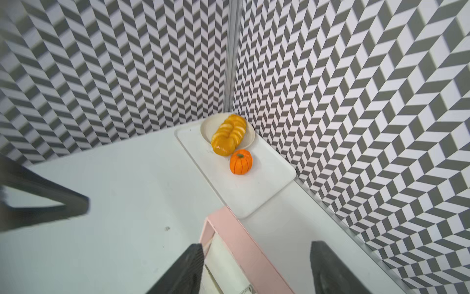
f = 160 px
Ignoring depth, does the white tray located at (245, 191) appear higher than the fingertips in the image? yes
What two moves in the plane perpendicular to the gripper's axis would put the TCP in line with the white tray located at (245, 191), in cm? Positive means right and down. [0.1, 22.3]
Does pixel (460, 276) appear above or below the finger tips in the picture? below
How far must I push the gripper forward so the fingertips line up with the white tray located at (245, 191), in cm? 31.8
